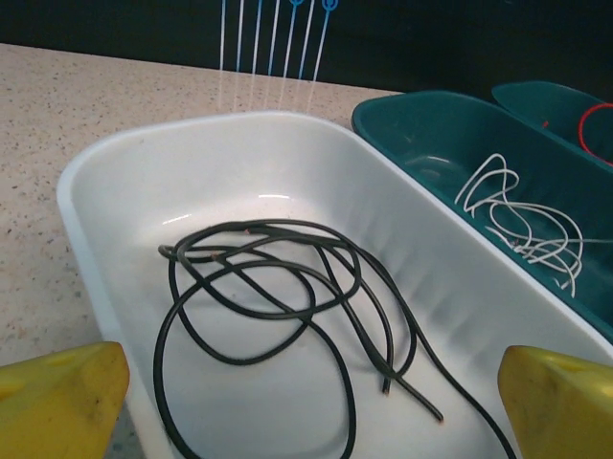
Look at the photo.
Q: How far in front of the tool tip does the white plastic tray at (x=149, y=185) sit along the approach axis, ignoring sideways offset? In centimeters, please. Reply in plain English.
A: The forward distance from the fingertips along the gripper's pointing direction to the white plastic tray at (x=149, y=185) is 12.1 centimeters.
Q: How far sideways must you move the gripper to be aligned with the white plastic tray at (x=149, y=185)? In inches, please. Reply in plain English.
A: The lateral shift required before the jaws line up with the white plastic tray at (x=149, y=185) is 3.5 inches to the left.
